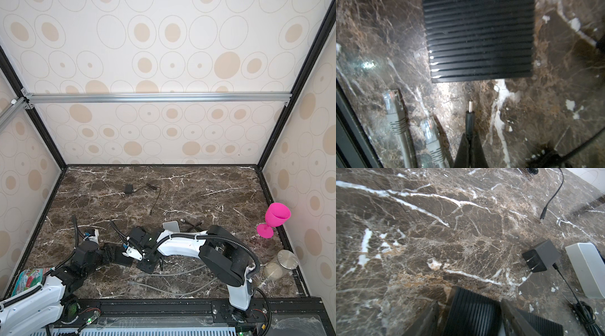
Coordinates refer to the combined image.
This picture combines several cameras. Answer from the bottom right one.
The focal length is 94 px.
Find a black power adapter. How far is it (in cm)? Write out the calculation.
Pixel: (541, 256)
Edge pixels: (527, 265), (556, 248)
Apparent span = √((556 - 527)² + (265 - 248)²) = 34 px
Actual span ≈ 5.4 cm
Distance = focal length · actual span / apparent span = 94 · 5.4 / 34 = 14.9 cm
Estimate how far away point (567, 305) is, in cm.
16.4
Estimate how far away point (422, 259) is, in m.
0.11
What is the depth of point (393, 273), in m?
0.10
